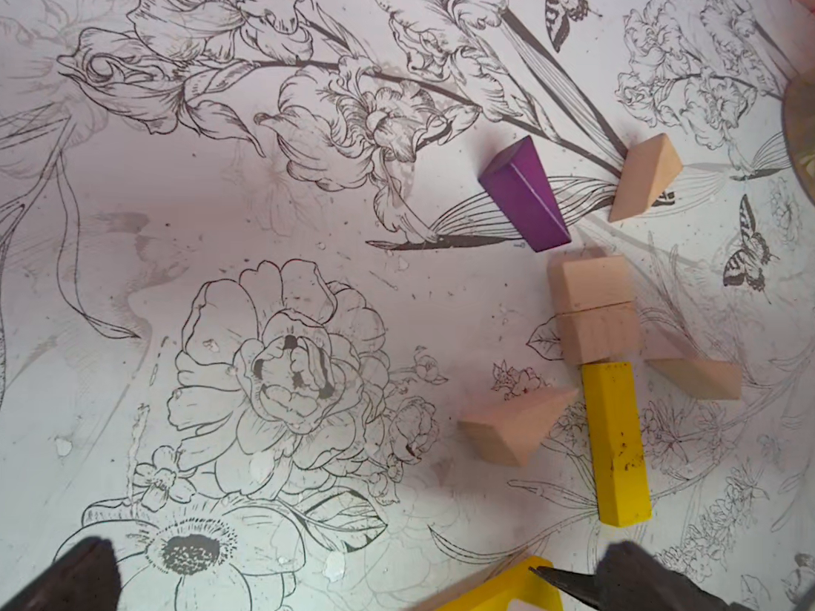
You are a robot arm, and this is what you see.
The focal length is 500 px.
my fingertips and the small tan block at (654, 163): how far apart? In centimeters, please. approx. 34.7 centimeters
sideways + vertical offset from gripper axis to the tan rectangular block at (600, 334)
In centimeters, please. right 15.0 centimeters, down 7.8 centimeters
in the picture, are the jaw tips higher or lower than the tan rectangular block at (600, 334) lower
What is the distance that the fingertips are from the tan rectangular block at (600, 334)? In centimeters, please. approx. 26.5 centimeters
